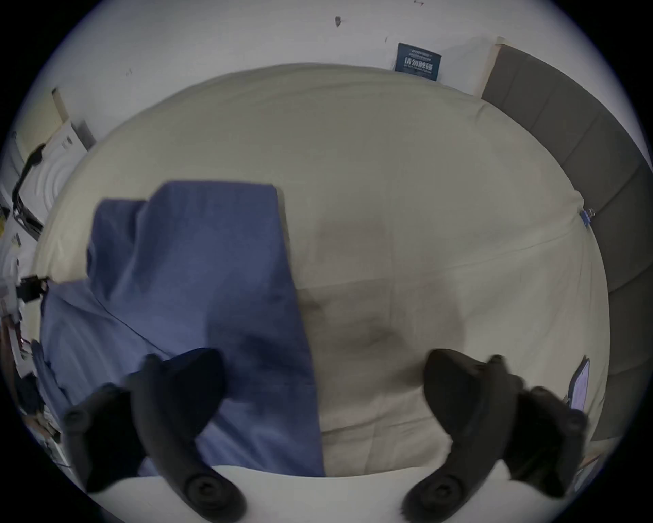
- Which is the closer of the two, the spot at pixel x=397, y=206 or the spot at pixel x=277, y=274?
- the spot at pixel x=277, y=274
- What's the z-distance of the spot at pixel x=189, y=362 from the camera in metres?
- approximately 0.061m
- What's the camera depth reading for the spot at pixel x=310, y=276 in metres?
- approximately 0.116m
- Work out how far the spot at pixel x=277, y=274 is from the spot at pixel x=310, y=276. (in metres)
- approximately 0.020m
